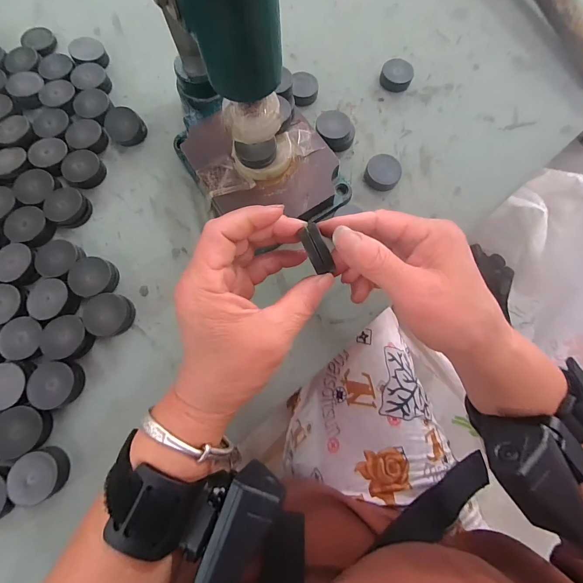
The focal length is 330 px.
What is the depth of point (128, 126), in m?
0.313
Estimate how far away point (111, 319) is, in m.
0.257
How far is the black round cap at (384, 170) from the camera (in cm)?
31.3
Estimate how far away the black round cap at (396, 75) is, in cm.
34.7
